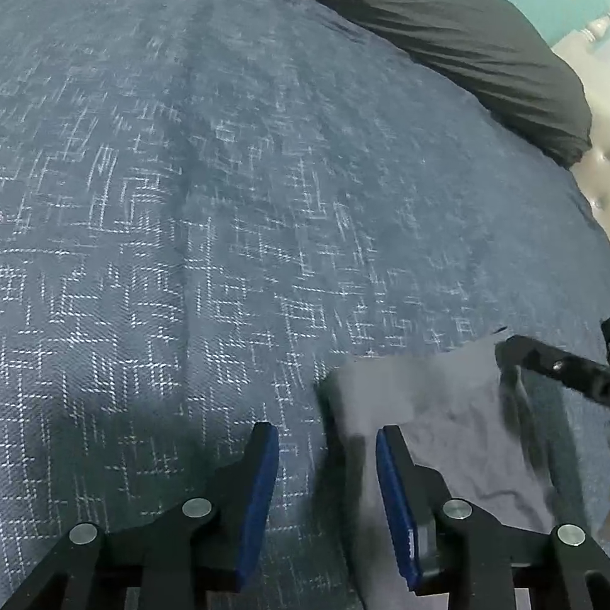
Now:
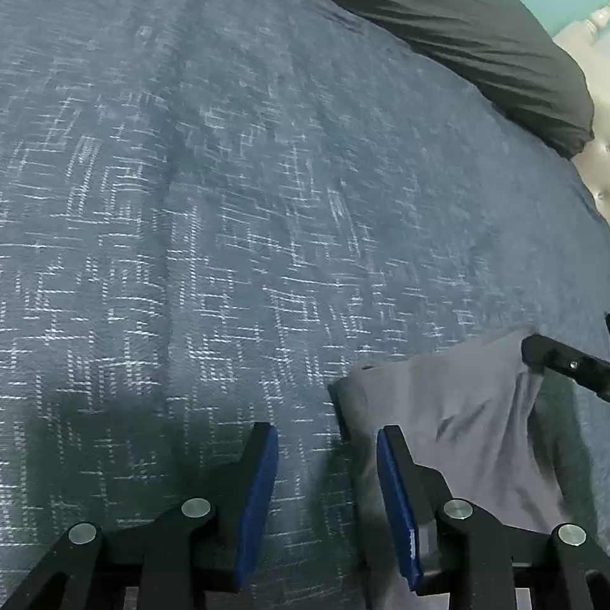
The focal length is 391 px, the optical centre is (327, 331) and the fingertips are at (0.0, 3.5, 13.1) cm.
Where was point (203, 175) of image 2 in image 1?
[216, 187]
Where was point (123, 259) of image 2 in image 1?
[144, 267]
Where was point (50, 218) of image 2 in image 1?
[72, 226]
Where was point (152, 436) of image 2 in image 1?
[173, 434]
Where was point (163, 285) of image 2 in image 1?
[181, 292]
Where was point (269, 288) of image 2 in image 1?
[279, 296]
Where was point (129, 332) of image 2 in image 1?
[152, 336]
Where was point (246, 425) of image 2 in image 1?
[252, 425]
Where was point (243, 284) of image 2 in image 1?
[256, 292]
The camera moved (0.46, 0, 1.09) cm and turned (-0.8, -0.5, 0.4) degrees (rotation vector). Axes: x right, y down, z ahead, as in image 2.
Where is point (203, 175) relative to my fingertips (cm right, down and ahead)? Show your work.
Same point in image 1: (216, 187)
Lens distortion: too large to triangulate
Depth by eye ~ 16.9 cm
Right of the camera ~ -5.9 cm
Down from the camera ~ -7.4 cm
From the fingertips = (right, down, depth) - fingertips = (-5.9, -7.4, 16.9) - (0.0, 3.5, 13.1) = (-5.9, -10.9, 3.8) cm
Between the fingers? no
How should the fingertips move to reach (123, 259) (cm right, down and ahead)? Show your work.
Same point in image 1: (144, 267)
Lens distortion: too large to triangulate
Depth by eye ~ 12.9 cm
Right of the camera ~ -7.6 cm
Down from the camera ~ -2.7 cm
From the fingertips = (right, down, depth) - fingertips = (-7.6, -2.7, 12.9) - (0.0, 3.5, 13.1) = (-7.6, -6.2, -0.2) cm
Between the fingers? no
